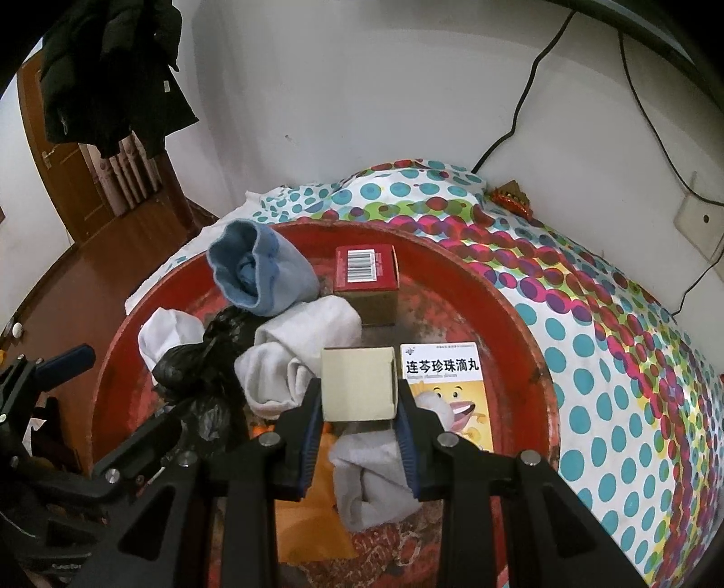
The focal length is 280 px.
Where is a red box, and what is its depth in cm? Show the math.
Location: (365, 270)
Edge pixels: (366, 244), (366, 325)
Apparent size = 325 - 244 = 81 px
Actual size ~ 6.0 cm
Distance from the camera = focal length * actual size / apparent size = 280 * 6.0 / 81 = 20.7 cm
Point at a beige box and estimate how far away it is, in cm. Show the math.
Location: (358, 376)
Edge pixels: (321, 385), (397, 383)
Apparent size = sqrt((397 - 321)**2 + (385 - 383)**2) = 76 px
Actual size ~ 2.9 cm
Distance from the camera = focal length * actual size / apparent size = 280 * 2.9 / 76 = 10.7 cm
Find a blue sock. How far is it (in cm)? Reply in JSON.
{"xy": [262, 274], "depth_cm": 14.8}
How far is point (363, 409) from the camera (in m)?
0.10
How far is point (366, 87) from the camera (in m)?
0.35
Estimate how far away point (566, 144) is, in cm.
22.2
